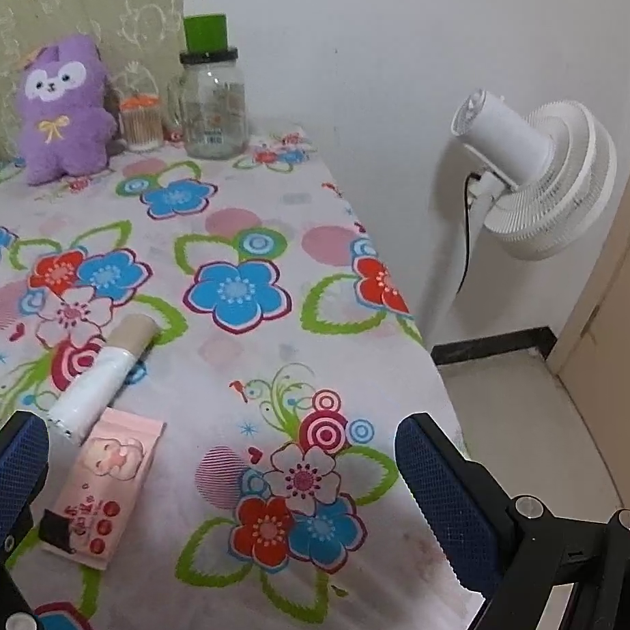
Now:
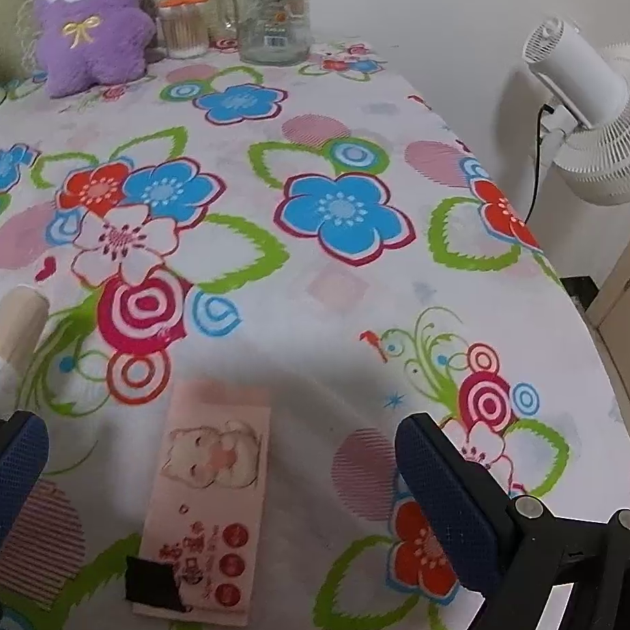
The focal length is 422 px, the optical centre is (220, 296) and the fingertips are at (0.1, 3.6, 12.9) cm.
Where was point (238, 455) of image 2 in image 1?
[127, 460]
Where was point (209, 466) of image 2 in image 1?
[108, 463]
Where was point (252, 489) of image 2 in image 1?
[131, 482]
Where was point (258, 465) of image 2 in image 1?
[139, 468]
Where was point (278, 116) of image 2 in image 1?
[204, 210]
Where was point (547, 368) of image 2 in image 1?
[385, 408]
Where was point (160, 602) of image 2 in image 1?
[58, 543]
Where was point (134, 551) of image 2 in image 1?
[50, 507]
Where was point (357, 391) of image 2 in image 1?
[220, 422]
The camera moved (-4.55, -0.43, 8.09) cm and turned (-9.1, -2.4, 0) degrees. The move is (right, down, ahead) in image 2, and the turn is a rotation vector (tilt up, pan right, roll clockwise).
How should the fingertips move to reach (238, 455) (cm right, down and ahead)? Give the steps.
Match in image 1: (127, 460)
Lens distortion: too large to triangulate
Estimated depth ≈ 14.2 cm
Right of the camera ≈ 0.6 cm
Down from the camera ≈ 5.7 cm
Offset = (right, down, depth) - fingertips = (0.6, 5.7, 14.2) - (0.1, 3.6, 12.9) = (0.5, 2.1, 1.3) cm
Would the fingertips close on that exact spot? no
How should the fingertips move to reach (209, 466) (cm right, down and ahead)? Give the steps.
Match in image 1: (108, 463)
Lens distortion: too large to triangulate
Estimated depth ≈ 14.1 cm
Right of the camera ≈ -0.4 cm
Down from the camera ≈ 6.0 cm
Offset = (right, down, depth) - fingertips = (-0.4, 6.0, 14.1) - (0.1, 3.6, 12.9) = (-0.5, 2.4, 1.2) cm
Would the fingertips close on that exact spot? no
